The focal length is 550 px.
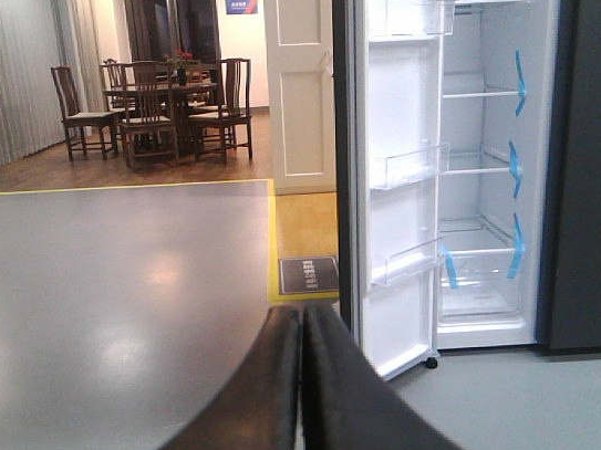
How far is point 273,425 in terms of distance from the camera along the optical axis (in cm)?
7.4

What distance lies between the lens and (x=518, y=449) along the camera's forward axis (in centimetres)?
142.4

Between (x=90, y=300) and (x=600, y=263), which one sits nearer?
(x=600, y=263)

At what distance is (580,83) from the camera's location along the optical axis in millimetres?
1557

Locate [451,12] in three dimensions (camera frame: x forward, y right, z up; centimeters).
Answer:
(144.9, 40.0, 56.6)

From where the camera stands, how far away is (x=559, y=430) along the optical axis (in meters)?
1.48

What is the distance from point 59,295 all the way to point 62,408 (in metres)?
0.94

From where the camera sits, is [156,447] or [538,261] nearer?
[156,447]

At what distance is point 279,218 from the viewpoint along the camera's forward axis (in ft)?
11.48

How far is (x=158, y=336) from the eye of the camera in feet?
6.84

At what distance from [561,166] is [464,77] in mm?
594

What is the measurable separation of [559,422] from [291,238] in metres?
1.83

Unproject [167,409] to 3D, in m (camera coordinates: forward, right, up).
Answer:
(1.658, -0.395, -0.549)

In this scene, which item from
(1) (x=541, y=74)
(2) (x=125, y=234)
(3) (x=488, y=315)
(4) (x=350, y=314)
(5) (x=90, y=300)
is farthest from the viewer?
(2) (x=125, y=234)

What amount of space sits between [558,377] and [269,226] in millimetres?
1967

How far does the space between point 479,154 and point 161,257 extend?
1.70 meters

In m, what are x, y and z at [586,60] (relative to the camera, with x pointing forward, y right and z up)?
(1.539, 0.802, 0.464)

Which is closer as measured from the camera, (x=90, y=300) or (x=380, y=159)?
(x=380, y=159)

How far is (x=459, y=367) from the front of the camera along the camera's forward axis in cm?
178.8

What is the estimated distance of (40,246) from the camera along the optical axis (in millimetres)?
3237

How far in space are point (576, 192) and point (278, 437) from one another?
1.79 metres

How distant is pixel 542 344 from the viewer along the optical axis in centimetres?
184.0

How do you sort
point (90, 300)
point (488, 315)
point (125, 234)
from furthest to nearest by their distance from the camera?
point (125, 234) > point (90, 300) > point (488, 315)
